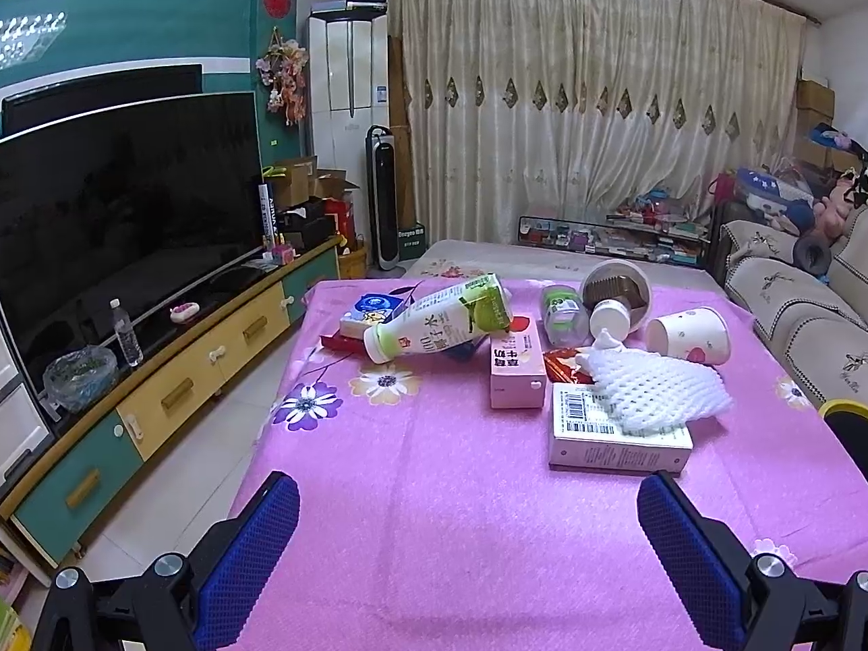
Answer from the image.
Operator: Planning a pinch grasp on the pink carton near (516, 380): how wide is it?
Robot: 0.048 metres, roughly.
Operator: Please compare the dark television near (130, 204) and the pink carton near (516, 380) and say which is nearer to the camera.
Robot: Looks like the pink carton.
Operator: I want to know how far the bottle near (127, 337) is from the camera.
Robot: Roughly 1.022 metres from the viewpoint.
